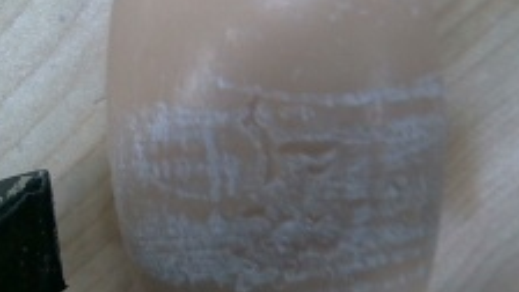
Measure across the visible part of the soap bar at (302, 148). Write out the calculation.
True size ~ 4.8 cm
Endpoints: (110, 148), (441, 148)
Apparent size = 441 - 110 = 331 px
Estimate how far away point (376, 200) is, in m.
0.072
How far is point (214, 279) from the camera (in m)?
0.072
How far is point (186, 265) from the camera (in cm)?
7.2
